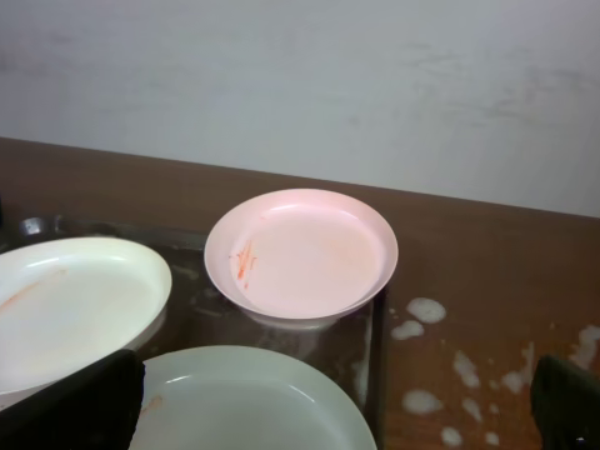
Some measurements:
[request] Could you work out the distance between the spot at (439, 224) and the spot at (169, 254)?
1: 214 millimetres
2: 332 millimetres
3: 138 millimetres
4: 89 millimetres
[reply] 2
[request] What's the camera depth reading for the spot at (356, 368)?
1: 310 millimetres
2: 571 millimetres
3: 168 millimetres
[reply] 1
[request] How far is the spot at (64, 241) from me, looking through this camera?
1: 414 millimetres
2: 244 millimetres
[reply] 1
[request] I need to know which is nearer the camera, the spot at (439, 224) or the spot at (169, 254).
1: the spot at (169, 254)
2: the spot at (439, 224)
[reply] 1
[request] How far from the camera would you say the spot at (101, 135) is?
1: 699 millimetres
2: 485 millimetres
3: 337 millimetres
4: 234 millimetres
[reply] 1
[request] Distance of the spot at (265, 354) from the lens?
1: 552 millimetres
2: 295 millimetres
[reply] 2
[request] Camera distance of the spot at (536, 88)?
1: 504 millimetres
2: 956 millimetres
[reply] 1
